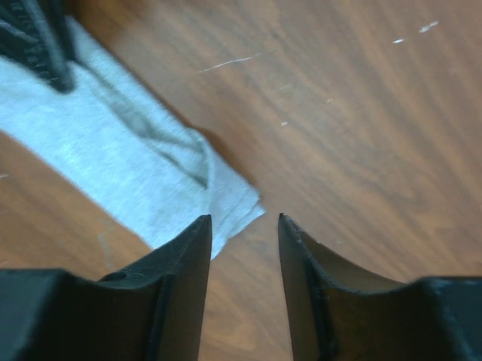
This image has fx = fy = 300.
**Question:** Left or right: which way must the jaws travel to line up with the cloth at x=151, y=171?
1: right
2: left
**Answer:** 2

**Question:** Estimate how much forward motion is left before the fingertips come level with the cloth.
1: 8.2 centimeters
2: 5.5 centimeters
**Answer:** 2

